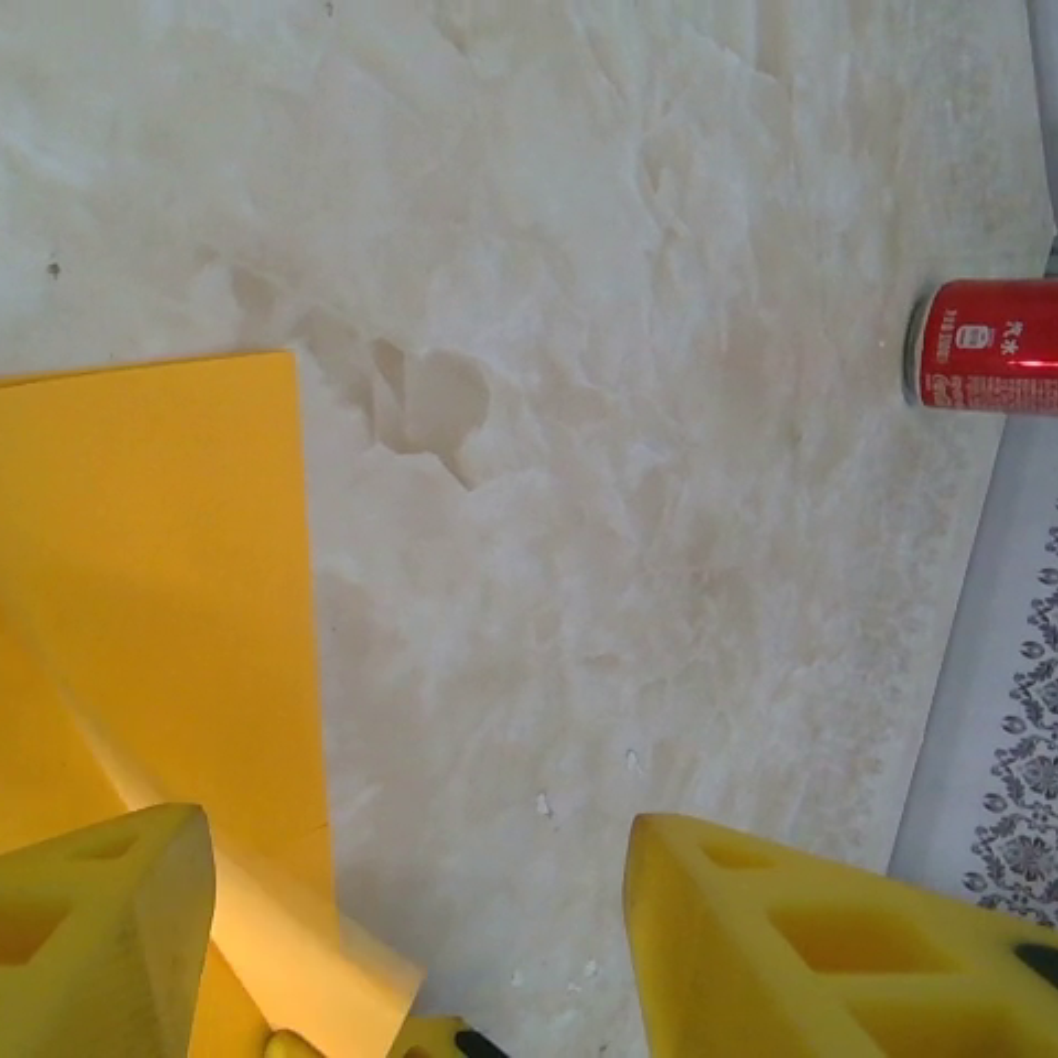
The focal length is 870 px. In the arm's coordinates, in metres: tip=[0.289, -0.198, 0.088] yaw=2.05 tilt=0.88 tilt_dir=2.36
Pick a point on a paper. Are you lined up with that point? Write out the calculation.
Paper: pixel (18, 607)
Going straight down, the gripper lands at: (76, 678)
Error right in the picture: about -0.008 m
Error up in the picture: about 0.014 m
Picture right, in the arm's axes = (cos(yaw), sin(yaw)) = (cos(2.05), sin(2.05)) = (-0.461, 0.887)
Picture up, in the arm's axes = (-sin(yaw), cos(yaw)) = (-0.887, -0.461)
Move = error right * picture right + error up * picture up = -0.008 * (-0.461, 0.887) + 0.014 * (-0.887, -0.461) = (-0.009, -0.014) m
Goal = tip + move = (0.289, -0.198) + (-0.009, -0.014) = (0.280, -0.212) m
Distance to move = sqrt((-0.009)^2 + (-0.014)^2) = 0.017 m
Lined up (within 0.02 m)? 0.017 < 0.02, so yes
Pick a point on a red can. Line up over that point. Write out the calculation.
Red can: pixel (1041, 347)
Going straight down, the gripper lands at: (76, 678)
Error right in the picture: about 0.435 m
Error up in the picture: about 0.055 m
Picture right, in the arm's axes = (cos(yaw), sin(yaw)) = (cos(2.05), sin(2.05)) = (-0.461, 0.887)
Picture up, in the arm's axes = (-sin(yaw), cos(yaw)) = (-0.887, -0.461)
Move = error right * picture right + error up * picture up = 0.435 * (-0.461, 0.887) + 0.055 * (-0.887, -0.461) = (-0.249, 0.360) m
Goal = tip + move = (0.289, -0.198) + (-0.249, 0.360) = (0.040, 0.162) m
Distance to move = sqrt((-0.249)^2 + 0.360^2) = 0.438 m
Lined up before the move (within 0.02 m)? 0.438 >= 0.02, so no
